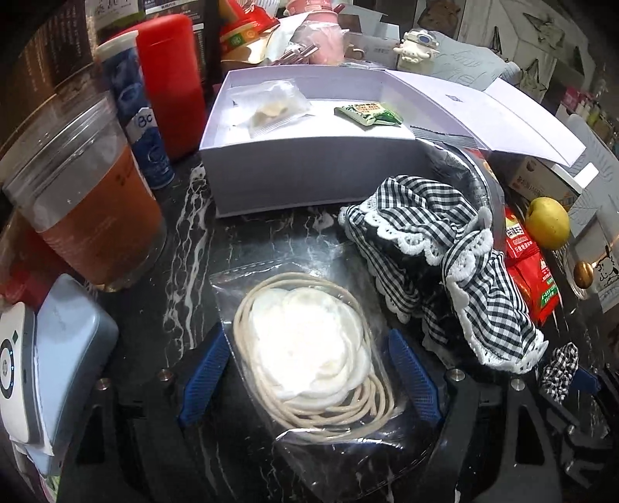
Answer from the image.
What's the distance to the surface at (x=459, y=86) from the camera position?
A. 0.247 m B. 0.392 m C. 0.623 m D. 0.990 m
A. 0.247 m
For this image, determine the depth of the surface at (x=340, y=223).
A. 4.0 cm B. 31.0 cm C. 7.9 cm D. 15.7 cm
D. 15.7 cm
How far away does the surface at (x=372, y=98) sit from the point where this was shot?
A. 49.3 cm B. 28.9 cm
B. 28.9 cm
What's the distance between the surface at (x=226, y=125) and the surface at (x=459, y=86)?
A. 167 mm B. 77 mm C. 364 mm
C. 364 mm
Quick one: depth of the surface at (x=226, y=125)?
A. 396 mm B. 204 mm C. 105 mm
B. 204 mm
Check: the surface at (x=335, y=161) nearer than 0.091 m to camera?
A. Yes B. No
B. No
